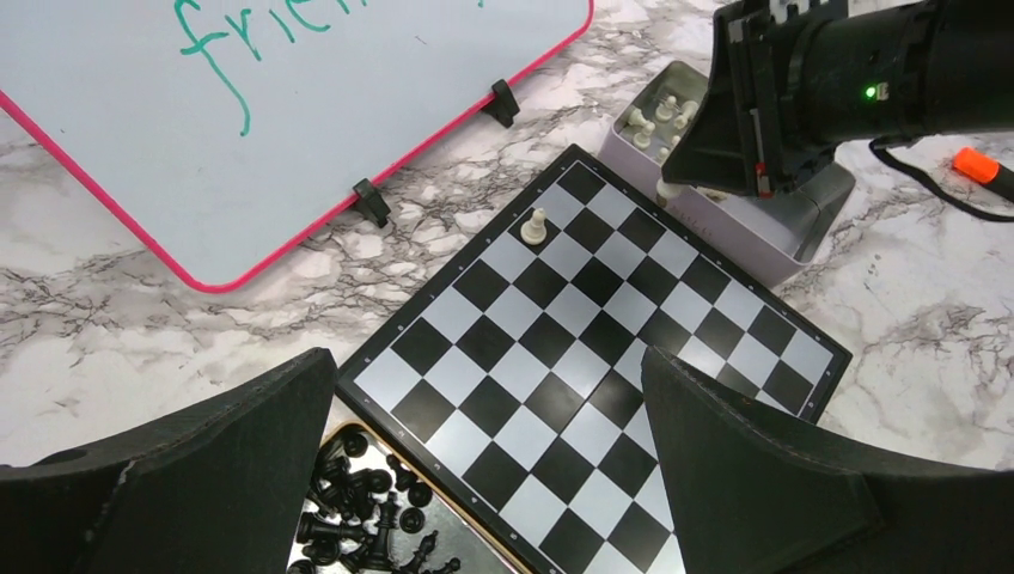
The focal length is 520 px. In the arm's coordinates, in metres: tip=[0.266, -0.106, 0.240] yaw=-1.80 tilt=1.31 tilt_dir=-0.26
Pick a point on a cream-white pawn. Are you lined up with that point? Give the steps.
Cream-white pawn: at (533, 227)
Spot straight below the gripper: (460, 456)
Gap right in the picture ≈ 0.048 m
Gap up in the picture ≈ 0.163 m
Picture right, in the arm's axes = (cos(yaw), sin(yaw)) = (cos(-1.80), sin(-1.80)) = (-0.227, -0.974)
Picture up, in the arm's axes = (-sin(yaw), cos(yaw)) = (0.974, -0.227)
Move = gap right × picture right + gap up × picture up = 0.048 × (-0.227, -0.974) + 0.163 × (0.974, -0.227) = (0.148, -0.084) m
Target = tip + move = (0.266, -0.106) + (0.148, -0.084) = (0.414, -0.190) m
Distance to move = √(0.148² + (-0.084)²) = 0.170 m
Lined up (within 0.02 m)? 0.170 ≥ 0.02, so no
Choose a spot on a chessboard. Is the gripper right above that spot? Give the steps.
Chessboard: at (490, 382)
Spot straight below the gripper: (460, 456)
Gap right in the picture ≈ 0.019 m
Gap up in the picture ≈ 0.050 m
Picture right, in the arm's axes = (cos(yaw), sin(yaw)) = (cos(-1.80), sin(-1.80)) = (-0.227, -0.974)
Picture up, in the arm's axes = (-sin(yaw), cos(yaw)) = (0.974, -0.227)
Move = gap right × picture right + gap up × picture up = 0.019 × (-0.227, -0.974) + 0.050 × (0.974, -0.227) = (0.044, -0.030) m
Target = tip + move = (0.266, -0.106) + (0.044, -0.030) = (0.310, -0.136) m
Distance to move = √(0.044² + (-0.030)²) = 0.053 m
Lined up (within 0.02 m)? 0.053 ≥ 0.02, so no
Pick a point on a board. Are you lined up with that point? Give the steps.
Board: at (220, 110)
Spot straight below the gripper: (460, 456)
Gap right in the picture ≈ -0.160 m
Gap up in the picture ≈ 0.194 m
Picture right, in the arm's axes = (cos(yaw), sin(yaw)) = (cos(-1.80), sin(-1.80)) = (-0.227, -0.974)
Picture up, in the arm's axes = (-sin(yaw), cos(yaw)) = (0.974, -0.227)
Move = gap right × picture right + gap up × picture up = -0.160 × (-0.227, -0.974) + 0.194 × (0.974, -0.227) = (0.225, 0.112) m
Target = tip + move = (0.266, -0.106) + (0.225, 0.112) = (0.491, 0.006) m
Distance to move = √(0.225² + 0.112²) = 0.251 m
Lined up (within 0.02 m)? 0.251 ≥ 0.02, so no
